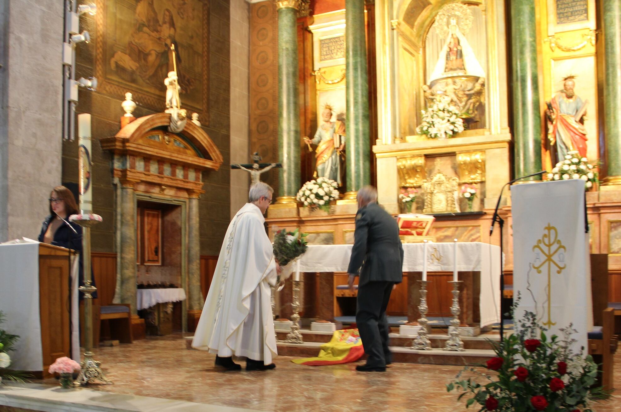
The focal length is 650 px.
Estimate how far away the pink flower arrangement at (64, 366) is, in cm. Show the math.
Edge pixels: (48, 369), (80, 367)
True span ≈ 23.7 cm
Span in pixels = √((80 - 48)² + (369 - 367)²) = 32 px
Depth = focal length × true span / span in pixels = 650 × 23.7 / 32 = 481.4 cm
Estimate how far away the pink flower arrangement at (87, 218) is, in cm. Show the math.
Edge pixels: (68, 219), (102, 217)
True span ≈ 23.9 cm
Span in pixels = √((102 - 68)² + (219 - 217)²) = 34 px
Depth = focal length × true span / span in pixels = 650 × 23.9 / 34 = 456.9 cm
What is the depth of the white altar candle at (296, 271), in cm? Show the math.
Edge pixels: (297, 259), (297, 281)
True span ≈ 25.2 cm
Span in pixels = 281 - 259 = 22 px
Depth = focal length × true span / span in pixels = 650 × 25.2 / 22 = 744.5 cm
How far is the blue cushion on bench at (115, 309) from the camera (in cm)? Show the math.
Edge pixels: (100, 309), (129, 308)
True span ≈ 39.3 cm
Span in pixels = √((129 - 100)² + (309 - 308)²) = 29 px
Depth = focal length × true span / span in pixels = 650 × 39.3 / 29 = 880.9 cm
